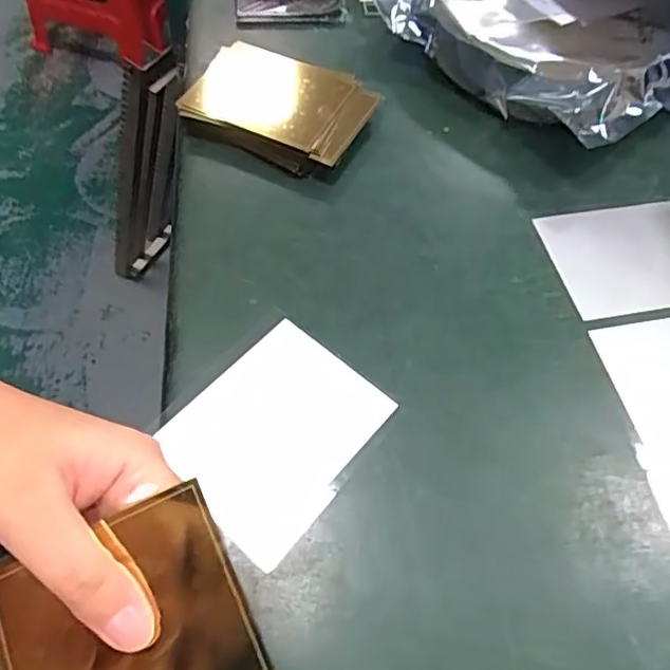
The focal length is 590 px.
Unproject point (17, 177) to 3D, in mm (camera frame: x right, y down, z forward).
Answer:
(-765, -381, 1433)

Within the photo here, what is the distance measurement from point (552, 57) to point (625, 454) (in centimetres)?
27.4

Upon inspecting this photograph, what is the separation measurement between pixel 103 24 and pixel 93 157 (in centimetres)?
38.4

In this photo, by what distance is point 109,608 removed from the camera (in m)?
0.192

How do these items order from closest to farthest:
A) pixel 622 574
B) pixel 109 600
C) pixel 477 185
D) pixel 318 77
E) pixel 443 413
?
pixel 109 600 < pixel 622 574 < pixel 443 413 < pixel 477 185 < pixel 318 77

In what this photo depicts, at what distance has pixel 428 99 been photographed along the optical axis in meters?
0.443

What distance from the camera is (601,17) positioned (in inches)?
17.07

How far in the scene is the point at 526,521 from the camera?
0.910 feet

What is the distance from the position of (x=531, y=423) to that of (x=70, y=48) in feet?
5.922

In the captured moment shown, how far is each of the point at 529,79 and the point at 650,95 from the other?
85 millimetres

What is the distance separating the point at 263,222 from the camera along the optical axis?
0.368m

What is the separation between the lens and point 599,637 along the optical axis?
249mm

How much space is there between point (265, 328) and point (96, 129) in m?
1.378

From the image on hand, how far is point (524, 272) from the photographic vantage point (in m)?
0.352

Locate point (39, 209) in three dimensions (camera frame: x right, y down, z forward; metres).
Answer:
(-0.681, -0.289, 1.370)

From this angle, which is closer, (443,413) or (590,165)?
(443,413)

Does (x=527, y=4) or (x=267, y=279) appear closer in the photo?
(x=267, y=279)

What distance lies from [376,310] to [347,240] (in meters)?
0.050

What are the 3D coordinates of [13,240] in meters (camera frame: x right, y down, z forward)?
(-0.704, -0.207, 1.301)

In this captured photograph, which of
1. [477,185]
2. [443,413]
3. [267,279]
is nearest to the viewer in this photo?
[443,413]

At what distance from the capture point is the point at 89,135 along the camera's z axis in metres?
1.475

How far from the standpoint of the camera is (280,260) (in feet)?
1.147

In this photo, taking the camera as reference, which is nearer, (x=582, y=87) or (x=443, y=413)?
(x=443, y=413)
